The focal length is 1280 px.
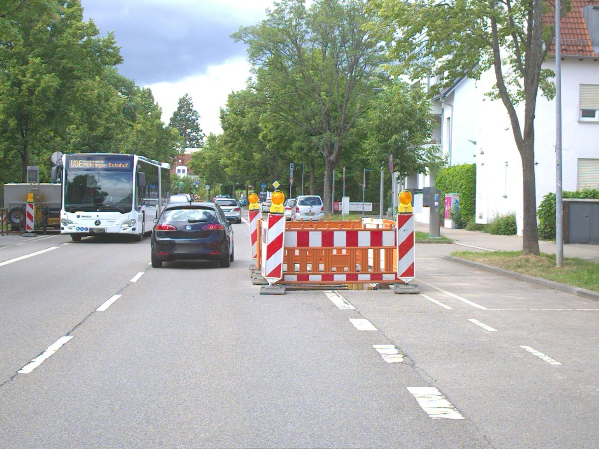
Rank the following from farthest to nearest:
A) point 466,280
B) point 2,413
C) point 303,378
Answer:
point 466,280 > point 303,378 > point 2,413

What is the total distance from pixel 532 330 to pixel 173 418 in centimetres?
729

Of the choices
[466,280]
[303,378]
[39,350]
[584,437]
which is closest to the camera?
[584,437]

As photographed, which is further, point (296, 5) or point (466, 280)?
point (296, 5)

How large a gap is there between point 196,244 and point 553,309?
424 inches

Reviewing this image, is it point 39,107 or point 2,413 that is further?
point 39,107

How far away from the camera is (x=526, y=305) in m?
18.9

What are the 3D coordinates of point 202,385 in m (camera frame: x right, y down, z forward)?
(-0.80, 1.32, 10.57)

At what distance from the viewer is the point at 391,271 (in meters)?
25.2

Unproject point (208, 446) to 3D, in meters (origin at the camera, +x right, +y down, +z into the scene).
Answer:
(-0.57, 1.38, 8.03)

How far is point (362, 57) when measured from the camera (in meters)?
79.8

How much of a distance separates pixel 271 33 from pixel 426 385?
70320mm

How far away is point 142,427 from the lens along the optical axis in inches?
339

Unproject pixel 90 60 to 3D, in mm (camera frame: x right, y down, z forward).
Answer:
(-9844, -7696, 60320)

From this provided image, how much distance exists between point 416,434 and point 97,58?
179ft

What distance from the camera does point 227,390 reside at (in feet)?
33.9

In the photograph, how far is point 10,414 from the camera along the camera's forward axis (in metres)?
9.10

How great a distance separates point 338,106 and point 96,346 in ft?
219

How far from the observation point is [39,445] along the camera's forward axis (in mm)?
8086

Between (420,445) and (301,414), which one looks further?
(301,414)

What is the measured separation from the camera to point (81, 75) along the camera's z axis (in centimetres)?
6158

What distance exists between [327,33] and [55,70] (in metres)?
24.5

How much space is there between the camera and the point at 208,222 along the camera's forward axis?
27251 mm
